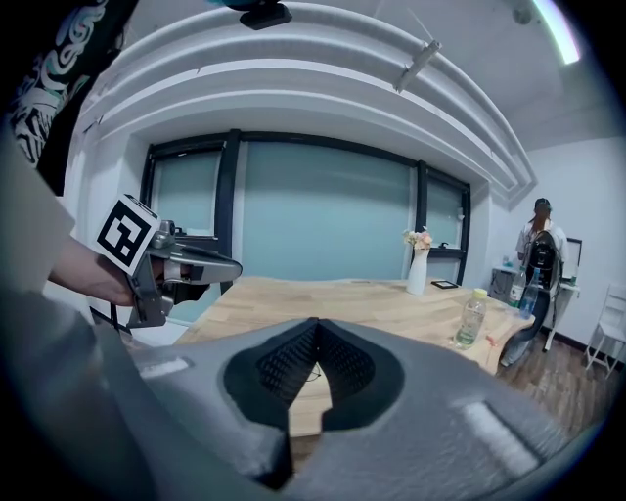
Estimate depth: the spot at pixel (373, 265). Round it. Reply in plain English. Answer: Looking through the camera, the spot at pixel (373, 265) is about 1.28 m away.
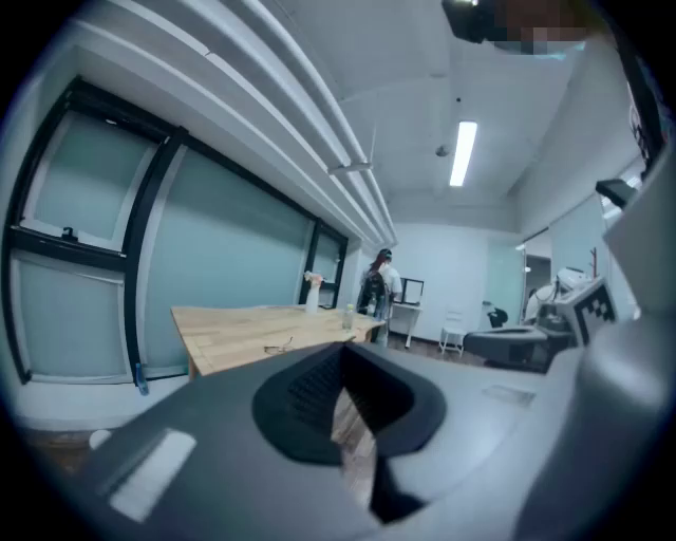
Estimate depth: the spot at pixel (235, 143). Round it. Reply in plain English. Answer: Looking through the camera, the spot at pixel (235, 143) is about 0.79 m away.
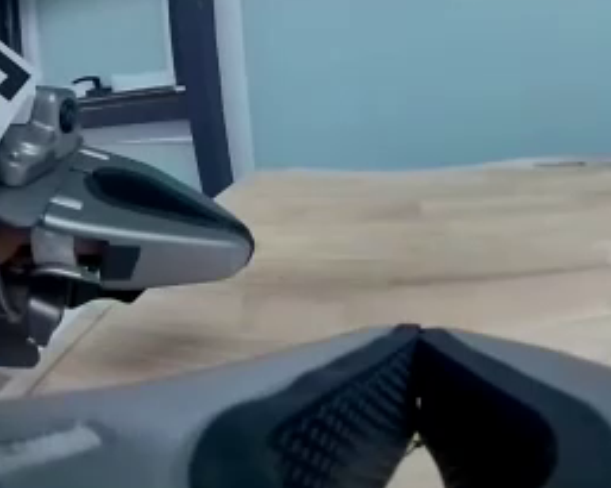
Estimate depth: the spot at pixel (334, 60). Round it. Reply in plain English. Answer: Looking through the camera, the spot at pixel (334, 60) is about 0.98 m away.
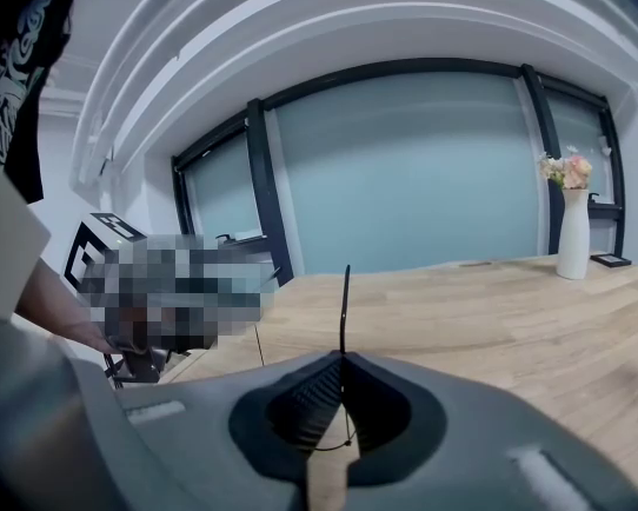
Estimate depth: the spot at pixel (496, 226). Round it. Reply in plain English. Answer: Looking through the camera, the spot at pixel (496, 226) is about 0.69 m away.
